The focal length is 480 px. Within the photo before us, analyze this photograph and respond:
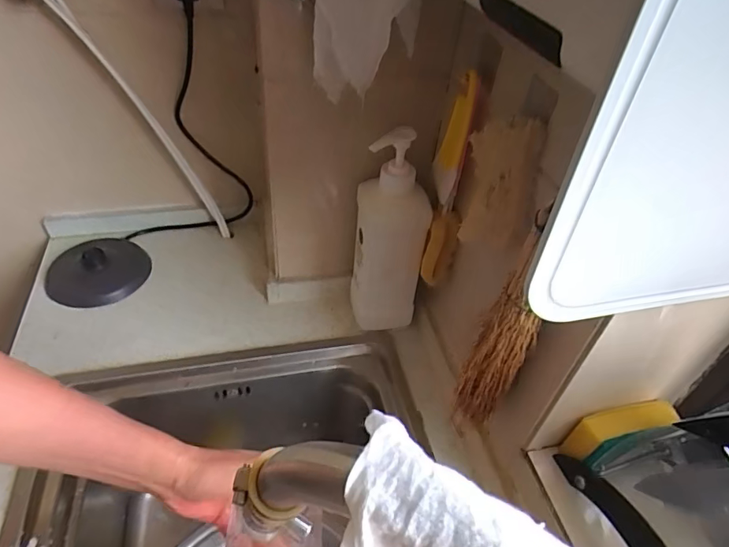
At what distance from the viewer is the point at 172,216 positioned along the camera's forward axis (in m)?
0.779

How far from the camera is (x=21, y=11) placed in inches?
22.00

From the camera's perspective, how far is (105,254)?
0.697 metres

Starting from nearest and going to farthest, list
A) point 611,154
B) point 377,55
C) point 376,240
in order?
1. point 611,154
2. point 377,55
3. point 376,240

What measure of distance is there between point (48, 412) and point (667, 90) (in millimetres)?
446

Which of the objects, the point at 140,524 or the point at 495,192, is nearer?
the point at 495,192

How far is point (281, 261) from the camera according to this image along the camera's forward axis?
2.323 ft

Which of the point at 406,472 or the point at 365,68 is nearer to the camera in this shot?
the point at 406,472

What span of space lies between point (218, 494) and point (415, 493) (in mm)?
323

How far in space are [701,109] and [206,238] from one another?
0.698 m

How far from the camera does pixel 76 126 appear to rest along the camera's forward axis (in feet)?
2.206

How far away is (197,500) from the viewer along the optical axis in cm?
40.8

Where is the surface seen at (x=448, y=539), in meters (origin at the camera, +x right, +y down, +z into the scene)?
(0.024, 0.075, 0.136)

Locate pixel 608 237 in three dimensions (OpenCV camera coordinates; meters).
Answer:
(0.140, -0.021, 0.277)

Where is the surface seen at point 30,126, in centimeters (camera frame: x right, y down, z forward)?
(-46.4, -20.4, 67.0)

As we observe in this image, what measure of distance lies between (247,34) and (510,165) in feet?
1.301

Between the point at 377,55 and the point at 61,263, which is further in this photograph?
the point at 61,263

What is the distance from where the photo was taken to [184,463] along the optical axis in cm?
39.9

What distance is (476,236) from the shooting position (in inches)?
17.59

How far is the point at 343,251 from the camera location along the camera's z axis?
689mm

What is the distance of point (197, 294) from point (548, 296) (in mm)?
546

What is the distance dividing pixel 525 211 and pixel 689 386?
237 millimetres

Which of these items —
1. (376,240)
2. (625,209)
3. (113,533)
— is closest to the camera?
(625,209)
